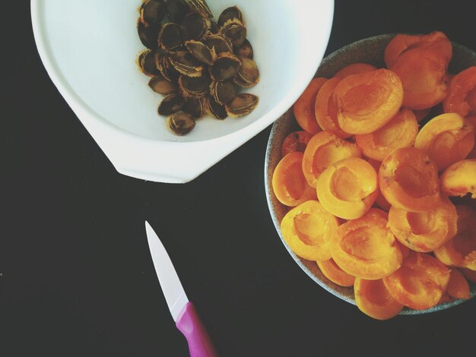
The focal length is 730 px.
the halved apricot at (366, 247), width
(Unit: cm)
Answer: 4.7 centimetres
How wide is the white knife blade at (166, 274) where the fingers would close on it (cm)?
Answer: 1.4 centimetres
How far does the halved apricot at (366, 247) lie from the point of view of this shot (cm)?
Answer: 49.4 centimetres
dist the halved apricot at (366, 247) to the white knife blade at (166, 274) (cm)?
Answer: 17.0 centimetres
